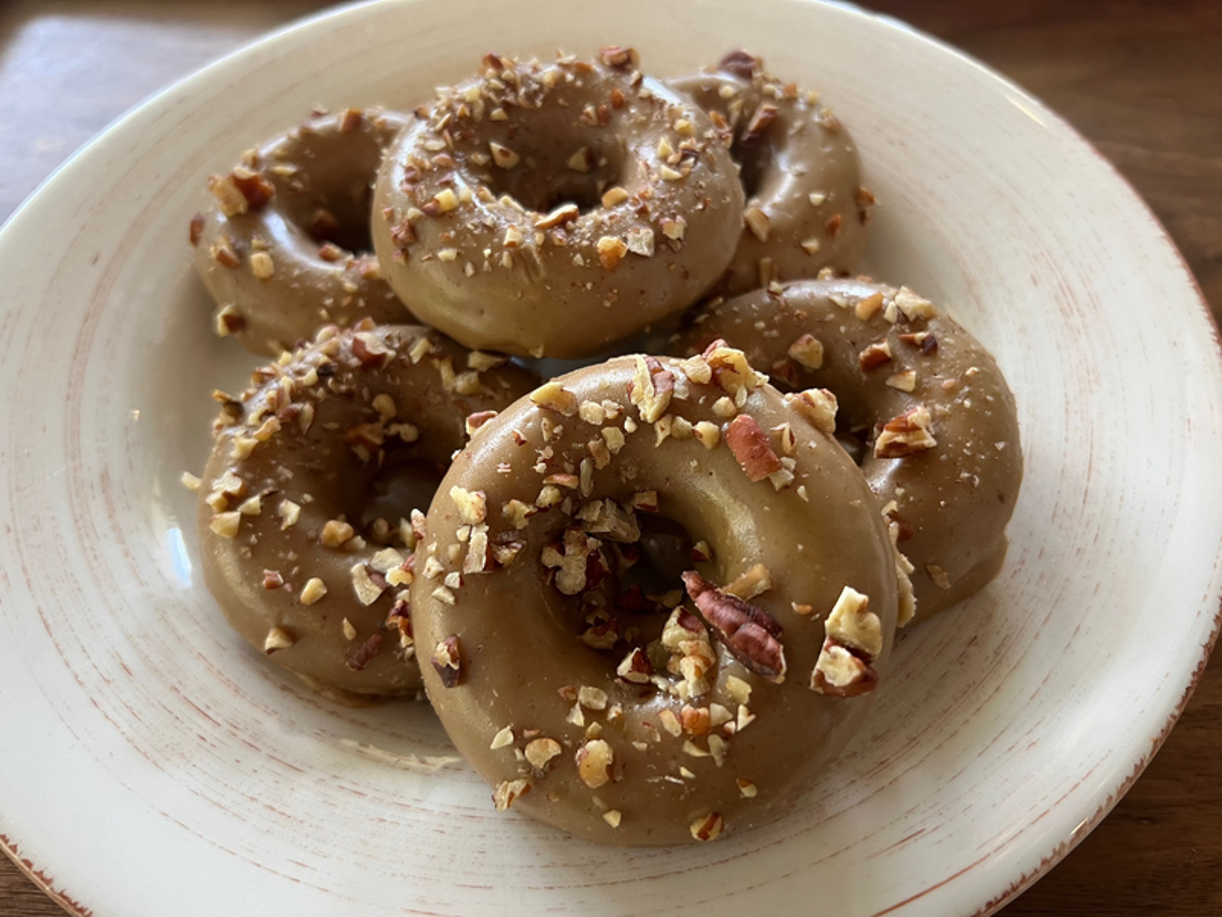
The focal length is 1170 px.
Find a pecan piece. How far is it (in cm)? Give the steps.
Position in the image: (740, 627)
Endpoints: (686, 572), (784, 677)
Size in pixels = √((784 − 686)² + (677 − 572)²) = 144 px
True size ≈ 2.1 cm
Distance = focal length × true size / size in pixels = 1170 × 2.1 / 144 = 17.1 cm
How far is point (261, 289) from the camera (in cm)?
23.8
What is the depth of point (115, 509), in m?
0.227
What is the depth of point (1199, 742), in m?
0.216
